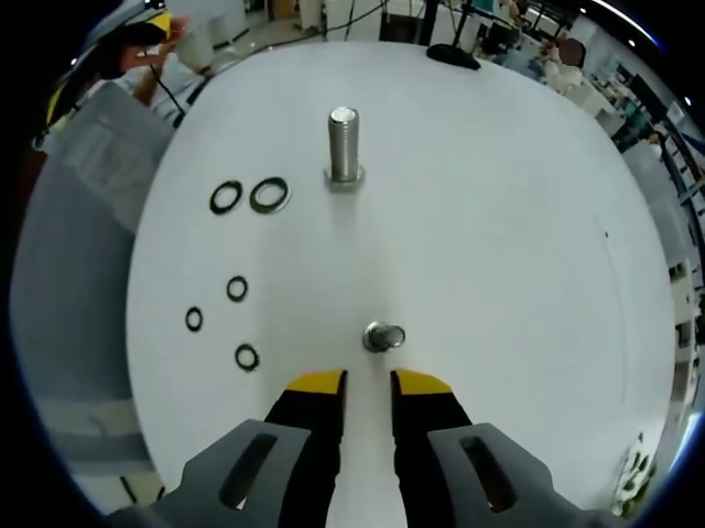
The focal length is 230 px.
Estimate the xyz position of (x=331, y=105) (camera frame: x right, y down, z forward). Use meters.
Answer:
(-0.033, -0.181, 0.210)

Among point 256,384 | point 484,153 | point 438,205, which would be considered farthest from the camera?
point 484,153

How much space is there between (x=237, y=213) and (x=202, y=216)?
0.124ft

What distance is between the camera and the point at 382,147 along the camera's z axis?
19.0 centimetres

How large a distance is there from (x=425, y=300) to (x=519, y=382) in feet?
0.340

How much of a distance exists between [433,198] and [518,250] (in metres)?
0.086

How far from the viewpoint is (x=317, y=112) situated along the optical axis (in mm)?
205

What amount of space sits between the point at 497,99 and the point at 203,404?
508 millimetres

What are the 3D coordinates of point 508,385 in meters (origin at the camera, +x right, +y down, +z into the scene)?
(0.110, 0.087, 0.132)

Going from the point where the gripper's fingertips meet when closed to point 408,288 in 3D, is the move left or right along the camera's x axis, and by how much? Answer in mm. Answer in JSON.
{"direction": "right", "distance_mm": 27}

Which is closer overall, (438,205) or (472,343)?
(472,343)

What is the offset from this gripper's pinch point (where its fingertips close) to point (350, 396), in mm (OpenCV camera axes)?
(-10, 18, 4)

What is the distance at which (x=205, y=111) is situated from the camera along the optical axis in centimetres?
21.6

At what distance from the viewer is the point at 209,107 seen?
0.220 m

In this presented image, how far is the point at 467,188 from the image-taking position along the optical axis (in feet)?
0.591

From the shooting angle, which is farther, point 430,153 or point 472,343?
point 430,153

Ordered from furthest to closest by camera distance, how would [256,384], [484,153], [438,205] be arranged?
[484,153]
[438,205]
[256,384]

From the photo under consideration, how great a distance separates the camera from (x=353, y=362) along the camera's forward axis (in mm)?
136

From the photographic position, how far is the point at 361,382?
0.435 ft

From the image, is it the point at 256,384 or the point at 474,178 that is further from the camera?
the point at 474,178

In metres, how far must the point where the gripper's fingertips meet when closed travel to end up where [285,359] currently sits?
0.052

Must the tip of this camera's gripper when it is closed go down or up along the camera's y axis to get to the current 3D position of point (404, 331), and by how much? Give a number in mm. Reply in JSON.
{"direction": "up", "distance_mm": 22}

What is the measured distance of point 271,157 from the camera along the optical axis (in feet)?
0.602

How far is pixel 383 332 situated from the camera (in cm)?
13.4

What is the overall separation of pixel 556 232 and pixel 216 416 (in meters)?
0.339

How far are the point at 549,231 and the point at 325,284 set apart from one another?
8.48 inches

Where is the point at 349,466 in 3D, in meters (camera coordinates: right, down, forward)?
(-0.007, 0.132, 0.113)
